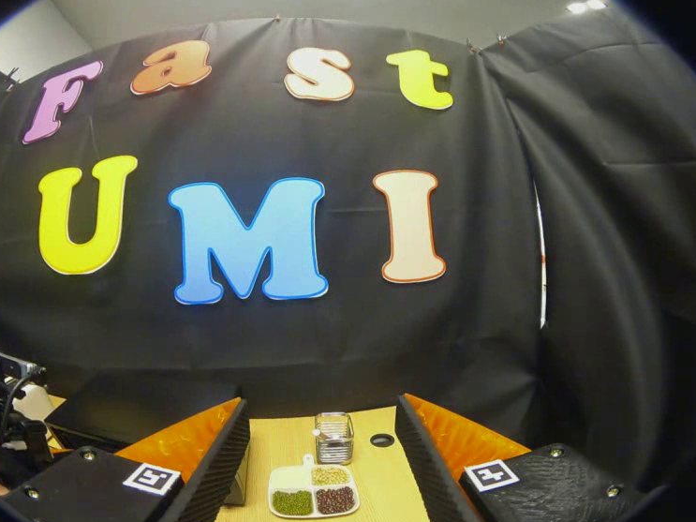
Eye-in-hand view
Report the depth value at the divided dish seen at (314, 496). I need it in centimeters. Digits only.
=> 35.9
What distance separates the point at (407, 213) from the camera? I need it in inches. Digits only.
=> 27.7
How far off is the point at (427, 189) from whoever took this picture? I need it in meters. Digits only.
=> 0.714
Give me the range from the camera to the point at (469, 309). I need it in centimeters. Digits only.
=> 74.0
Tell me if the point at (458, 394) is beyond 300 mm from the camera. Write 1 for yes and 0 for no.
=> 1
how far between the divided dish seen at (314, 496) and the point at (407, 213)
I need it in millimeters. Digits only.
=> 704
